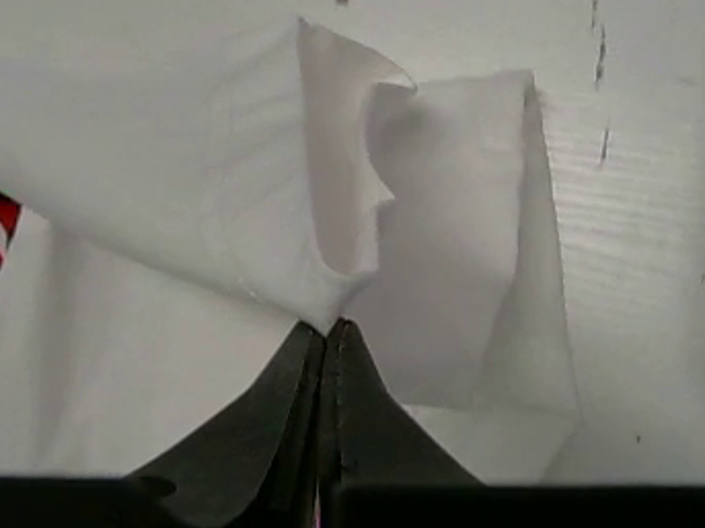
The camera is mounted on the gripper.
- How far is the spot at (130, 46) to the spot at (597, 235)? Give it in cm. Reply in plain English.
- The straight-line distance between the spot at (130, 46) and the spot at (597, 235) is 22.2 cm.
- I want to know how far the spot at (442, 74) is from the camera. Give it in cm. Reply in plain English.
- From the lens, the spot at (442, 74) is about 33.1 cm away.
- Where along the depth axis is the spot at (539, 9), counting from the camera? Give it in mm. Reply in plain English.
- The depth of the spot at (539, 9) is 324 mm.
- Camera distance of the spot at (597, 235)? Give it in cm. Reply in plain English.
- The spot at (597, 235) appears at a camera distance of 31.5 cm.
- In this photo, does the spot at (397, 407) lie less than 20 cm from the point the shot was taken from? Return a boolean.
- True
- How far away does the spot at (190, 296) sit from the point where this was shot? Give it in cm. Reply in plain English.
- The spot at (190, 296) has a depth from the camera of 35.0 cm.
